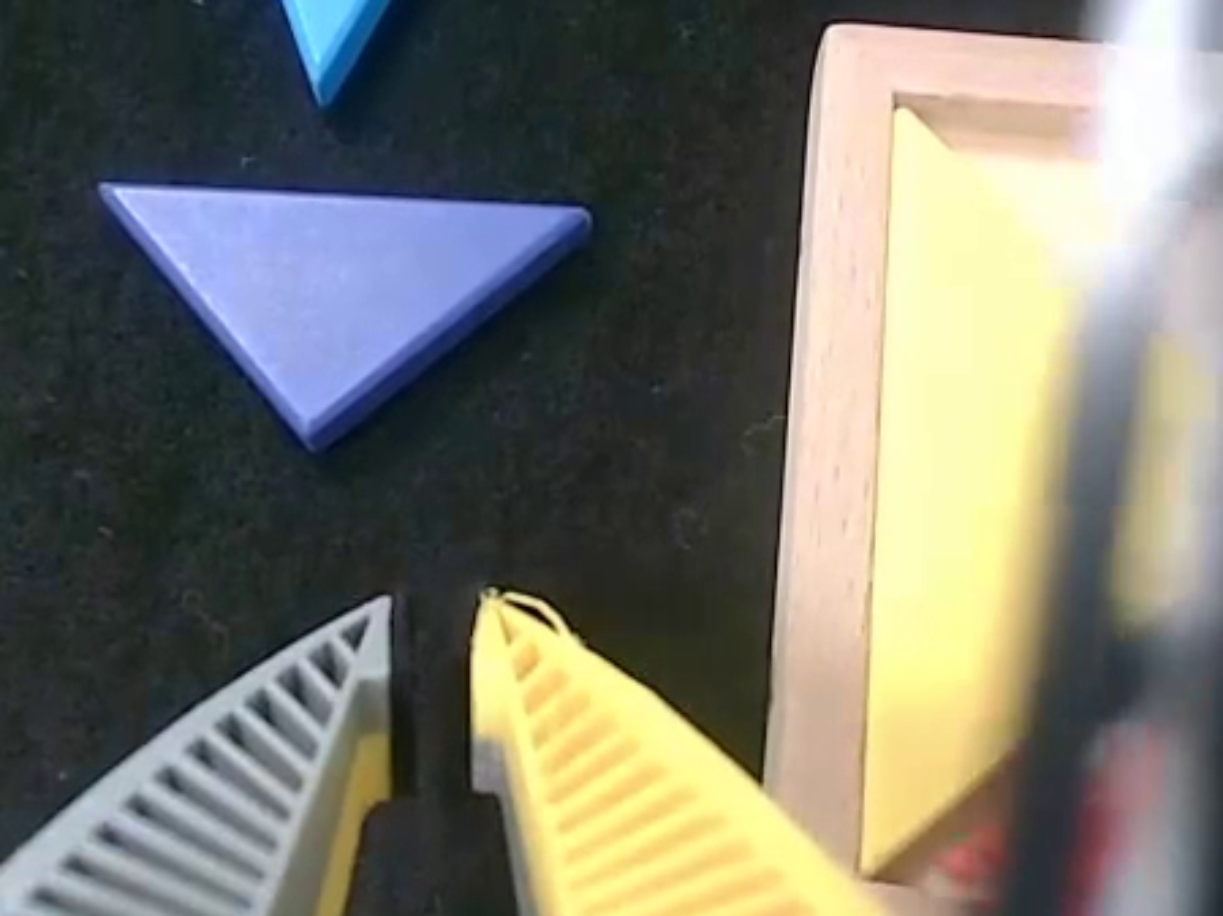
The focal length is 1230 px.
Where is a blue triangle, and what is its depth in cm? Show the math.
Location: (335, 297)
Edges: (333, 439), (345, 198)
Span in the image = sqrt((345 - 333)**2 + (439 - 198)**2) = 241 px
True span ~ 3.2 cm
Distance from the camera = focal length * true span / span in the image = 1230 * 3.2 / 241 = 16.3 cm
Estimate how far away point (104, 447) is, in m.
0.162
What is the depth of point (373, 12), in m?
0.173
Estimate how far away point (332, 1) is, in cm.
17.1
